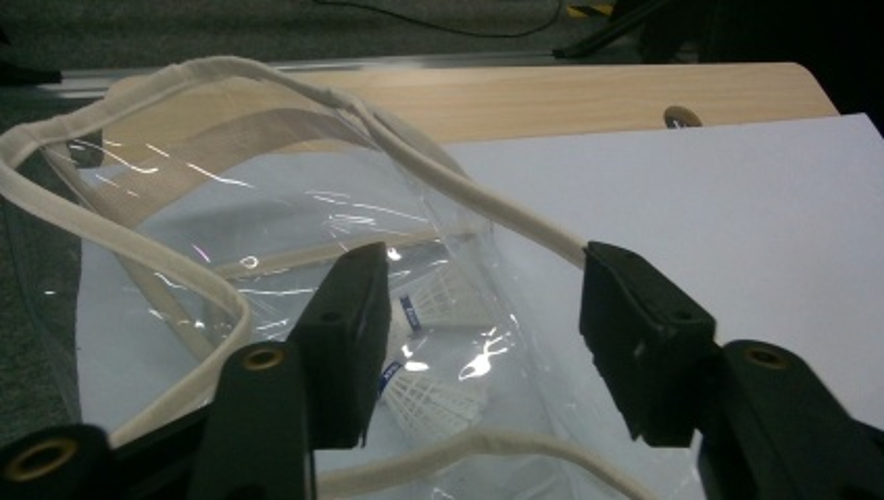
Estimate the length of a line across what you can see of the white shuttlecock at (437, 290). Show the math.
Physical size ≈ 4.1 cm
Edges: (435, 270), (441, 326)
Apparent size = √((441 - 435)² + (326 - 270)²) = 56 px
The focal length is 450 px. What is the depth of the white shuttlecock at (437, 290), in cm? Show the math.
Depth = focal length × physical size / apparent size = 450 × 4.1 / 56 = 32.9 cm
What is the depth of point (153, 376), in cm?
27.1
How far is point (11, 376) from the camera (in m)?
0.83
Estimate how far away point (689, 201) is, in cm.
42.3
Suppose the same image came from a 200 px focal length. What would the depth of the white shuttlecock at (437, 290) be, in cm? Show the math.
Depth = focal length × physical size / apparent size = 200 × 4.1 / 56 = 14.6 cm
